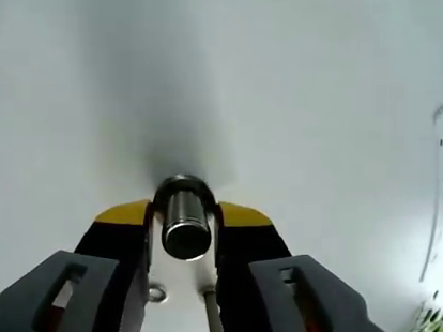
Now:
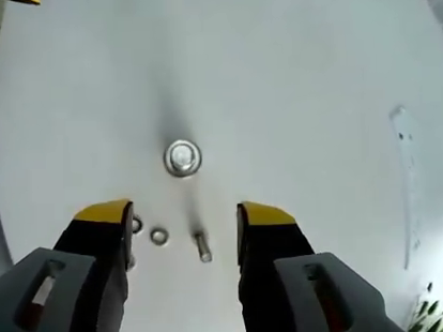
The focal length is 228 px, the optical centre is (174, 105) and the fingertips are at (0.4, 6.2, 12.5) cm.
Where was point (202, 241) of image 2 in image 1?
[211, 300]
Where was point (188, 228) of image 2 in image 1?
[195, 284]
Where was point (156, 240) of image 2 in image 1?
[152, 296]
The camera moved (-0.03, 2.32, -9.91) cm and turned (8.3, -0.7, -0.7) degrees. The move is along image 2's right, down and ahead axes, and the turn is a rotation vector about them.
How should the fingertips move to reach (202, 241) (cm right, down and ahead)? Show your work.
Same point in image 1: (211, 300)
Lens distortion: too large to triangulate
Depth ≈ 17.8 cm
Right of the camera ≈ 2.5 cm
Down from the camera ≈ 12.2 cm
From the fingertips = (right, down, depth) − fingertips = (2.5, 12.2, 17.8) − (0.4, 6.2, 12.5) = (2.1, 6.0, 5.3) cm
Would the fingertips close on that exact spot? no
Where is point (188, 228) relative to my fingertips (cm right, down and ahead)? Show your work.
Same point in image 1: (195, 284)
Lens distortion: too large to triangulate
Depth ≈ 20.5 cm
Right of the camera ≈ 1.4 cm
Down from the camera ≈ 12.3 cm
From the fingertips = (right, down, depth) − fingertips = (1.4, 12.3, 20.5) − (0.4, 6.2, 12.5) = (1.0, 6.1, 8.0) cm
Would the fingertips close on that exact spot? no
